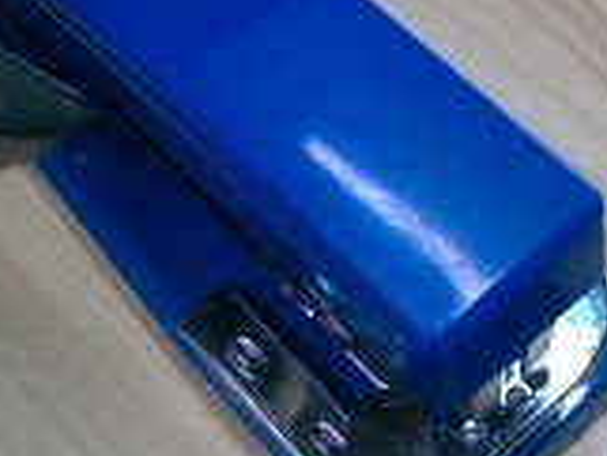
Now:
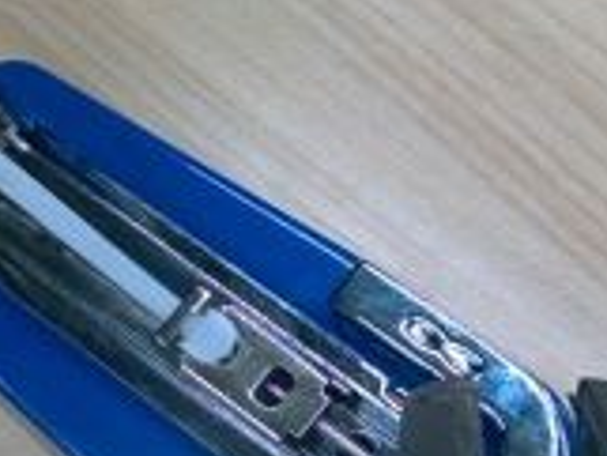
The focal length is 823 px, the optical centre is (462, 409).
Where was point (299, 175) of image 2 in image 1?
hidden
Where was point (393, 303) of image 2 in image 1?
moved
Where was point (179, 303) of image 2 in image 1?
moved
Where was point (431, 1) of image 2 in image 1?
out of view
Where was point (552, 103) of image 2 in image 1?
out of view
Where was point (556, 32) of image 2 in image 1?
out of view
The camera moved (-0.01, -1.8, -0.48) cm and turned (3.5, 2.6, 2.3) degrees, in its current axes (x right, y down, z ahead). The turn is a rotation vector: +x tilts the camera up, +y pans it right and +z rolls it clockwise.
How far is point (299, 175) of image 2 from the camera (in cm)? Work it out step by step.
Same point in image 1: hidden, so can't triangulate
Depth ≈ 16.0 cm
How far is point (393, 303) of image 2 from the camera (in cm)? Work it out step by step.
Same point in image 1: it moved, so can't triangulate
Depth ≈ 12.9 cm
